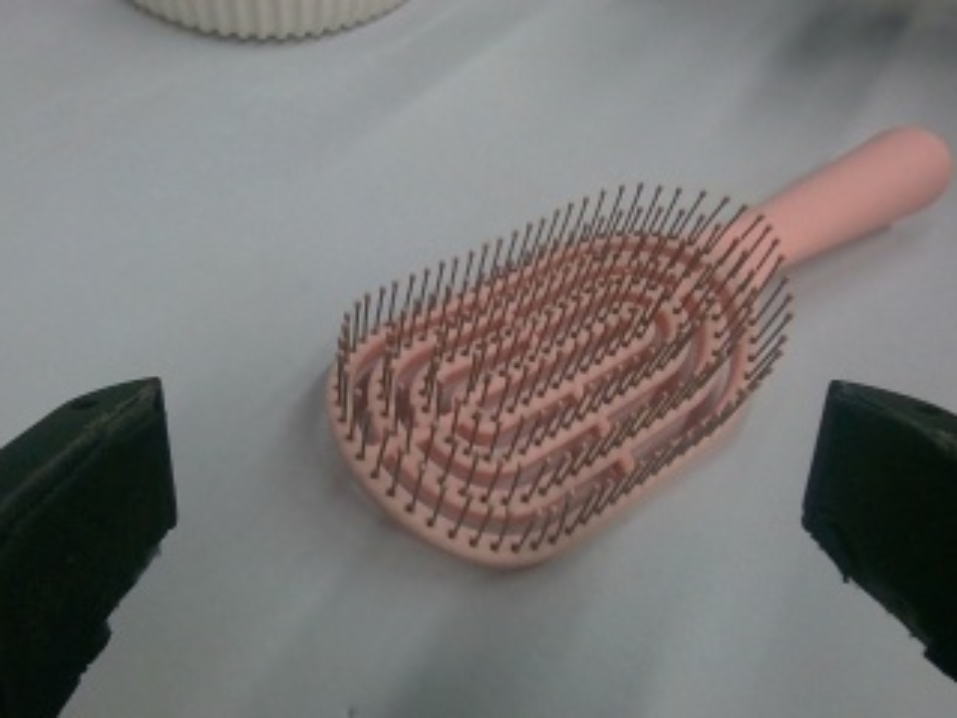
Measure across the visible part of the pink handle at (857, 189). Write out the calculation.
Physical size ≈ 2.6 cm
Edges: (841, 157), (877, 229)
Size in pixels = √((877 − 841)² + (229 − 157)²) = 80 px
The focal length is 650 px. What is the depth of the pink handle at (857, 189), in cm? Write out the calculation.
Distance = focal length × physical size / size in pixels = 650 × 2.6 / 80 = 21.1 cm
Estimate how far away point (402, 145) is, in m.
0.227
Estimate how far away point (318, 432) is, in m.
0.161
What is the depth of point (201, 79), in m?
0.234
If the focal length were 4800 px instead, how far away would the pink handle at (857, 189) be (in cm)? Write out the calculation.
Distance = focal length × physical size / size in pixels = 4800 × 2.6 / 80 = 156.0 cm
